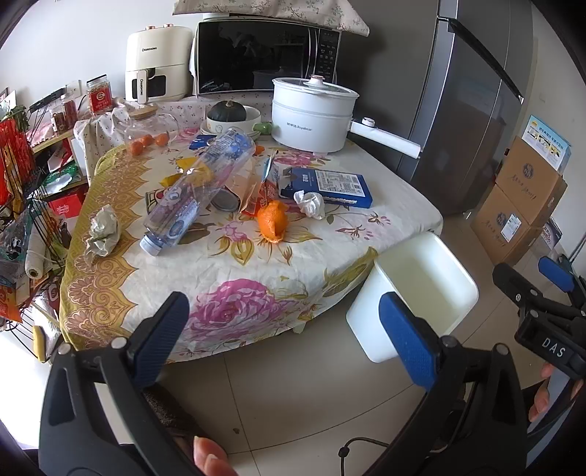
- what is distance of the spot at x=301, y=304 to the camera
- Close to 33.7 centimetres.
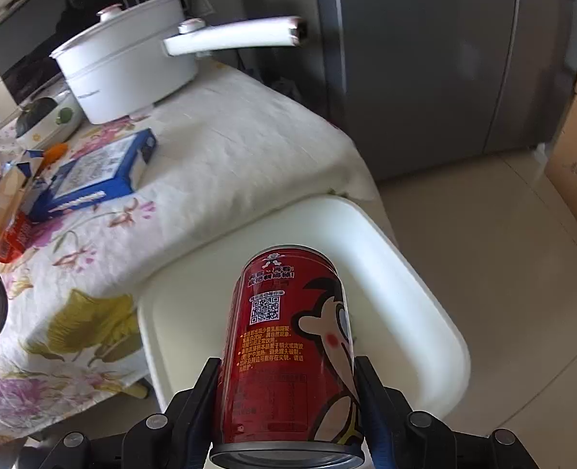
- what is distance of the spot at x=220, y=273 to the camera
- Close to 28.0 centimetres.
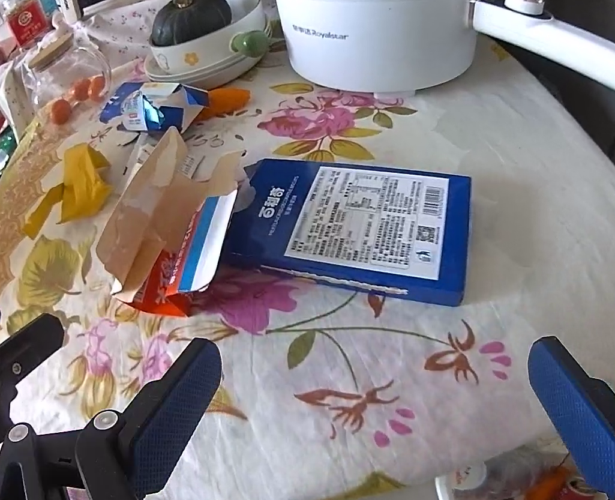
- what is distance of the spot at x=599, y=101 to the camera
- Close to 35.6 centimetres.
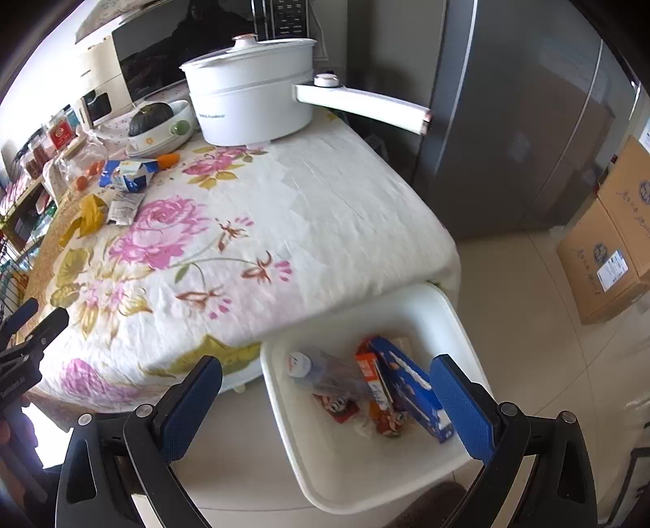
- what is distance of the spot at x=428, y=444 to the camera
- Close to 29.7 centimetres.
